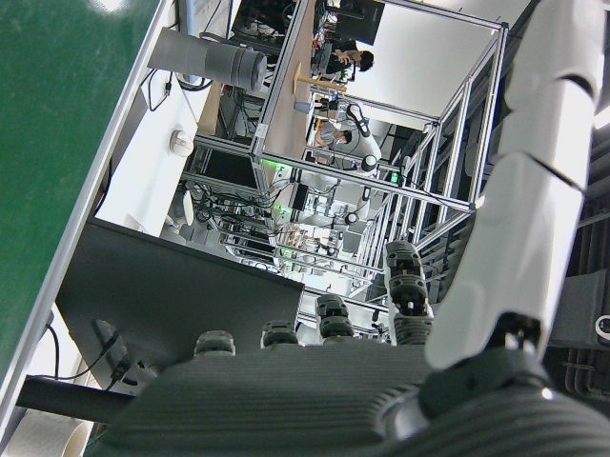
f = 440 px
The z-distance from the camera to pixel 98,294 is 53.4 centimetres.
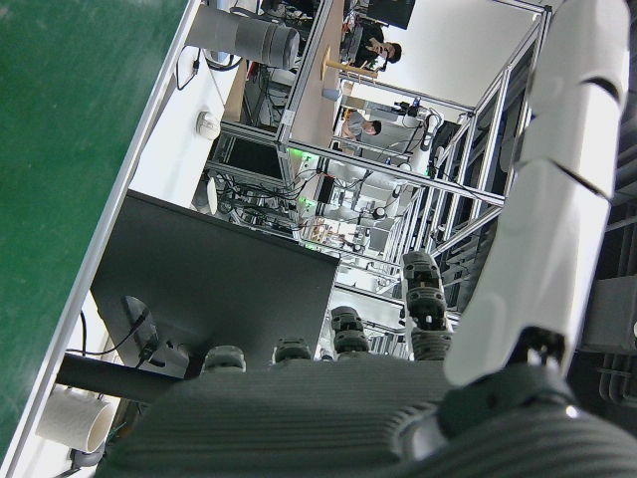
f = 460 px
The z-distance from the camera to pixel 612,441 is 6.6 centimetres.
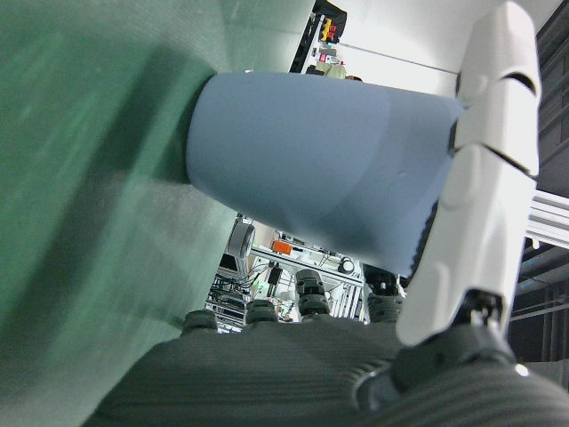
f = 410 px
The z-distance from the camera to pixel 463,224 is 7.8 centimetres.
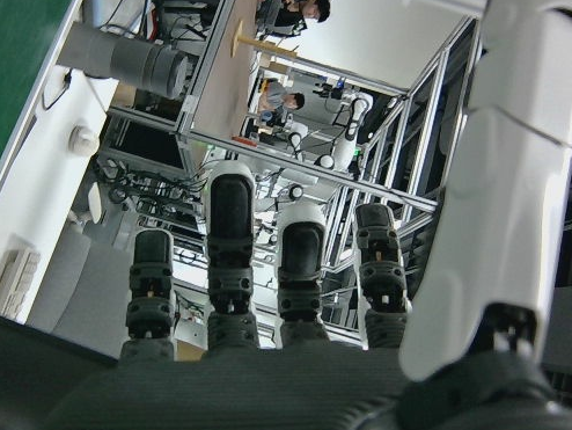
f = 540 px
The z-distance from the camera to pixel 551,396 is 8.1 centimetres.
